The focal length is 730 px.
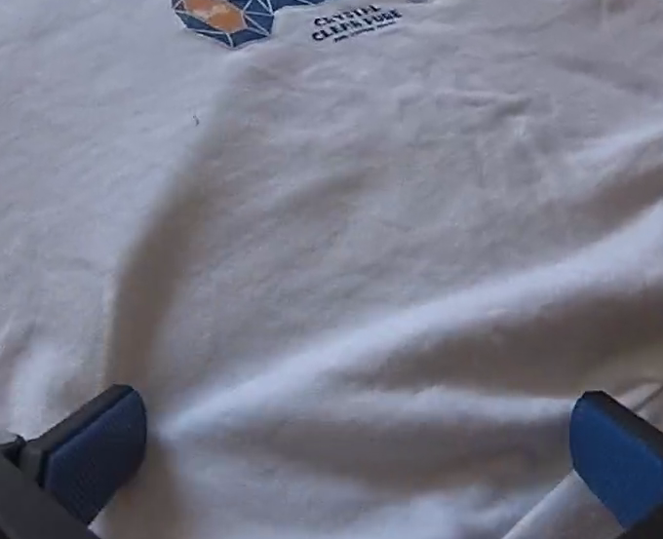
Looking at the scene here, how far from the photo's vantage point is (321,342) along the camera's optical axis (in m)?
0.17

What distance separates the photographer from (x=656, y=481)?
0.368 feet

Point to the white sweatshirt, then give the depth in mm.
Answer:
(192, 194), 187 mm

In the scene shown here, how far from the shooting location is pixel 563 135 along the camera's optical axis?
0.726ft

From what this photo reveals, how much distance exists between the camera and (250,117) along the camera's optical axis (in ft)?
0.68

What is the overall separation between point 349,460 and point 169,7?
166mm

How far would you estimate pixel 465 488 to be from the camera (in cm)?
15.3

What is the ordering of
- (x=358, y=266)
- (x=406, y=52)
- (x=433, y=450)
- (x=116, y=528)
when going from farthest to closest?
(x=406, y=52)
(x=358, y=266)
(x=433, y=450)
(x=116, y=528)

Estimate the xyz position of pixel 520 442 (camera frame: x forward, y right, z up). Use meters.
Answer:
(0.159, 0.043, -0.040)

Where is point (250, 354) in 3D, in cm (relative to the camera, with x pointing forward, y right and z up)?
(16.5, -1.9, -1.9)

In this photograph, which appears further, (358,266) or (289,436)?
(358,266)

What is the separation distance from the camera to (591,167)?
0.701 ft

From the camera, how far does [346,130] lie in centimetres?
21.0

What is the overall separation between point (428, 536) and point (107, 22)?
7.39 inches

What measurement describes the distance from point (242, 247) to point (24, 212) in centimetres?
5.8

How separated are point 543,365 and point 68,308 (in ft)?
0.37

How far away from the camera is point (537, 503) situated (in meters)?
0.15

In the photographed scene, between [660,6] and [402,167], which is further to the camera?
[660,6]
